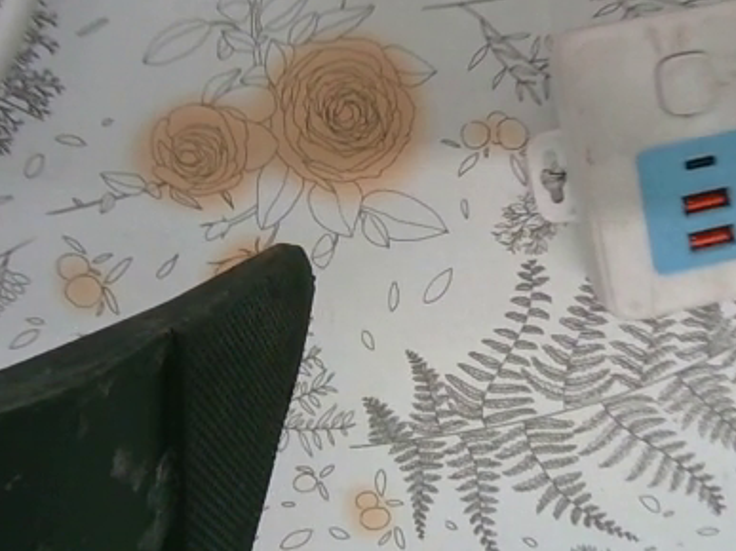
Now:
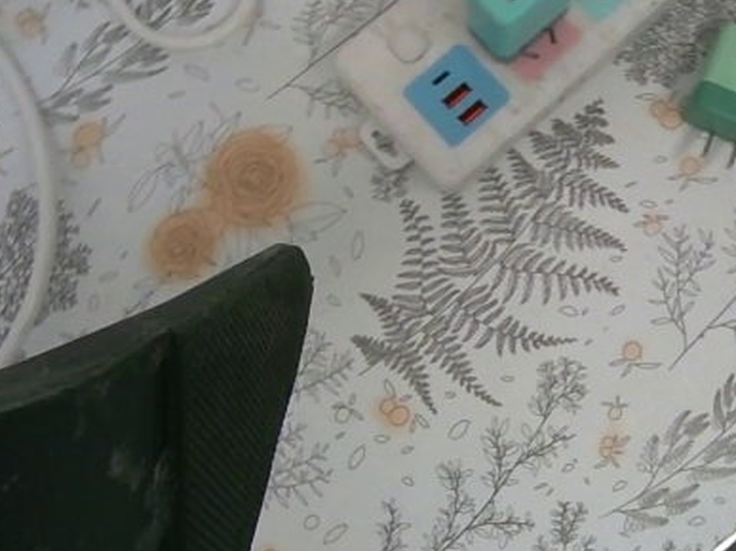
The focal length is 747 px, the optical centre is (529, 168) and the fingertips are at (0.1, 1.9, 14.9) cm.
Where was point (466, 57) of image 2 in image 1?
out of view
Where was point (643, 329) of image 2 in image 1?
out of view
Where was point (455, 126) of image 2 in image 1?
[678, 245]
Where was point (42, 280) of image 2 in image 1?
out of view
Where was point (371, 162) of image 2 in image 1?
[518, 185]
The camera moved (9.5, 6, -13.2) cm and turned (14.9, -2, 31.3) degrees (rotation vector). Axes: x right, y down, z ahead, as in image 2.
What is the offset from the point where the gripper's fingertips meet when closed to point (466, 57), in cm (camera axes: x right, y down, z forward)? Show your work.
Same point in image 1: out of view, so can't triangulate
Depth ≈ 32.2 cm
Right of the camera = (x − centre x) × depth / focal length = (466 − 529) × 32.2 / 747 = -2.7 cm
Down from the camera = (y − centre y) × depth / focal length = (57 − 168) × 32.2 / 747 = -4.8 cm
From the fingertips = (right, down, depth) − fingertips = (-2.7, -4.8, 32.2) − (0.1, 1.9, 14.9) = (-2.8, -6.7, 17.3) cm
If I closed now, would that point be between the fingertips? no
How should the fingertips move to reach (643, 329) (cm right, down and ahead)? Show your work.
Same point in image 1: out of view, so can't triangulate
Depth ≈ 33.6 cm
Right of the camera = (x − centre x) × depth / focal length = (643 − 529) × 33.6 / 747 = 5.1 cm
Down from the camera = (y − centre y) × depth / focal length = (329 − 168) × 33.6 / 747 = 7.2 cm
From the fingertips = (right, down, depth) − fingertips = (5.1, 7.2, 33.6) − (0.1, 1.9, 14.9) = (5.0, 5.3, 18.7) cm
If I closed now, would that point be between the fingertips? no
